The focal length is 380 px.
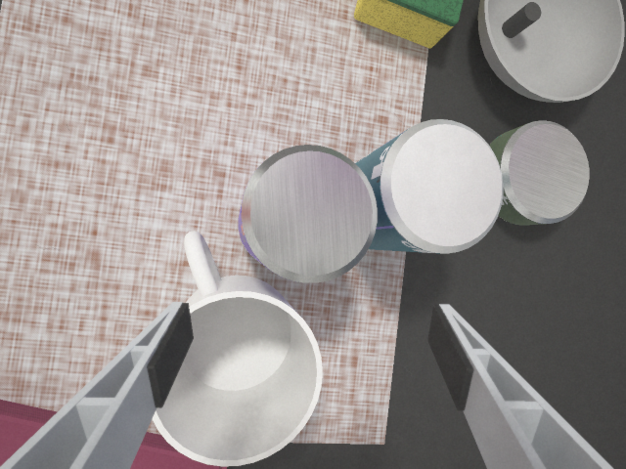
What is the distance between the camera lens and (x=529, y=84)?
337 mm

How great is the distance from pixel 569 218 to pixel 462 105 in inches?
5.81

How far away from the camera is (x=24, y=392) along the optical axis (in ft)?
0.843

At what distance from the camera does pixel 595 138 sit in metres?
0.359

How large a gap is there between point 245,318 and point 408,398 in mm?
153

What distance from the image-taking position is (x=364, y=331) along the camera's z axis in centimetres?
30.8

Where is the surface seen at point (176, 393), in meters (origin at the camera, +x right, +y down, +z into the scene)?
(-0.082, 0.095, 0.226)

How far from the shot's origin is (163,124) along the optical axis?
27.9cm

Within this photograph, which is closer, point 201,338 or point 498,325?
point 201,338

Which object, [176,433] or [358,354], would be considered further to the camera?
[358,354]

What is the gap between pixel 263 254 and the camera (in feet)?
0.563

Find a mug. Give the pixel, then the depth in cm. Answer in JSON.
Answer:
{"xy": [240, 369], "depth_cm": 28.3}

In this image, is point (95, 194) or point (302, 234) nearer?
point (302, 234)

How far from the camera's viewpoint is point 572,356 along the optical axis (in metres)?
0.349

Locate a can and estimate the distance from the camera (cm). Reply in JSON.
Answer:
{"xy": [308, 214], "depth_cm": 17.5}

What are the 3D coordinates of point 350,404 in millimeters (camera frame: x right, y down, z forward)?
(30, 136, 304)

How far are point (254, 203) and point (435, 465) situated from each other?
0.287m

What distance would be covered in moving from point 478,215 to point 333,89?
16.4 centimetres

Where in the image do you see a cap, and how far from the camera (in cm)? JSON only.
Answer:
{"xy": [521, 20], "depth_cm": 31.4}

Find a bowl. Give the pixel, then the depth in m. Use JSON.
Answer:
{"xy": [554, 47], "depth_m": 0.347}

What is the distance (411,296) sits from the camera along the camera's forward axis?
12.49 inches
